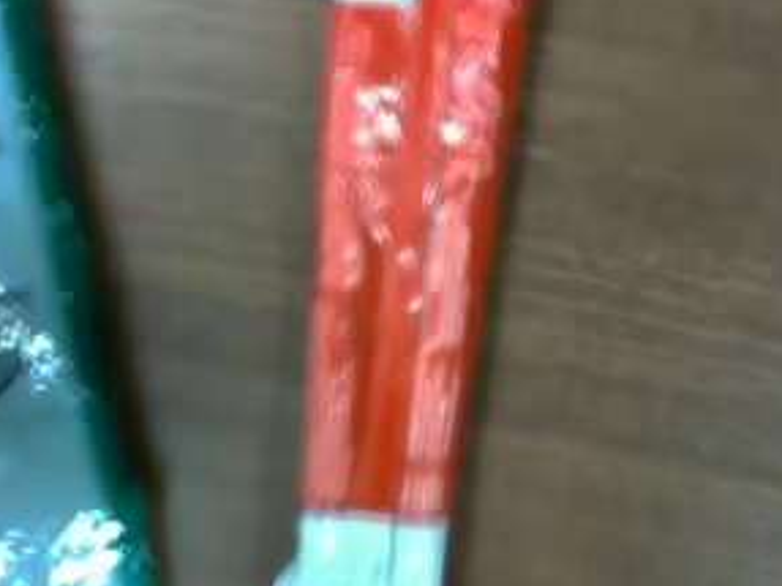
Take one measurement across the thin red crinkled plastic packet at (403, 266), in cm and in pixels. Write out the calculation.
Real size ≈ 2.7 cm
Opposite edges: (319, 253), (486, 279)
Apparent size = √((486 − 319)² + (279 − 253)²) = 169 px
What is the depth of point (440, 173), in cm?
13.6
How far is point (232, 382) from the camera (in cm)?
16.5
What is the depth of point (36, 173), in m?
0.15
